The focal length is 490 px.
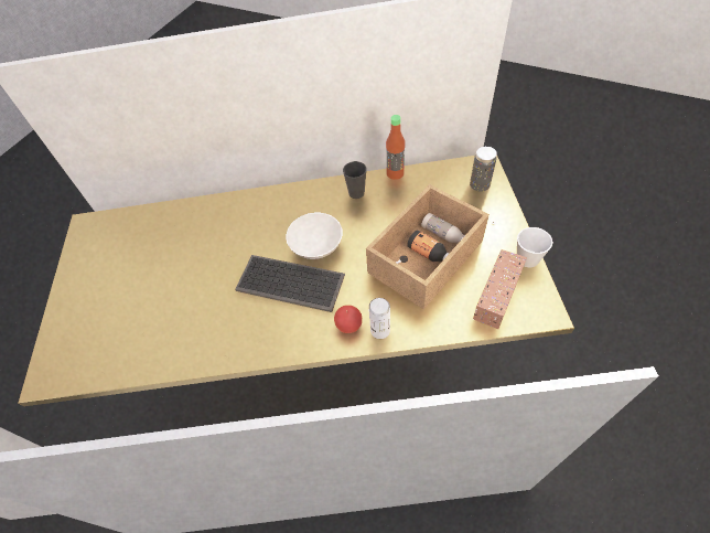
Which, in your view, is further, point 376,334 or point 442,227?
point 442,227

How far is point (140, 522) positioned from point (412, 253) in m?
1.287

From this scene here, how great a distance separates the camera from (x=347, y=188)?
1582 mm

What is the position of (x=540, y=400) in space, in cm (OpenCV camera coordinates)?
(38.2, 27.5, 103.0)

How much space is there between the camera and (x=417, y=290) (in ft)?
4.290

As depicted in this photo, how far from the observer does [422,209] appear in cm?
148.9

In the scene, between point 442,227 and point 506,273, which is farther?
point 442,227

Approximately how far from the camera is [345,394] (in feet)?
7.032

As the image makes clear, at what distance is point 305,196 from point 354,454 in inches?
32.69

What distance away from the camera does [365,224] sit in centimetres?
154.3

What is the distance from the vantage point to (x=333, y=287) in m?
1.395

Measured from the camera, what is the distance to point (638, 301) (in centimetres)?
232.2

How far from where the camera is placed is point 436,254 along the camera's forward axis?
139.8 cm

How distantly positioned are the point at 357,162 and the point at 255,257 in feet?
1.463

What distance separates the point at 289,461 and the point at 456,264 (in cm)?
68.8

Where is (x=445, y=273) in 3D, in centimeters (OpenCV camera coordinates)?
(24.7, 1.8, 134.0)

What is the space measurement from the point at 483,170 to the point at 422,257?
33.4cm

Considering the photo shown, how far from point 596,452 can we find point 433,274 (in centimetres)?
122.3

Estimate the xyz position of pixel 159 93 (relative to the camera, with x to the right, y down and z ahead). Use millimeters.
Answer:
(-609, -540, 1473)

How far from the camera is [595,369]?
7.054 feet
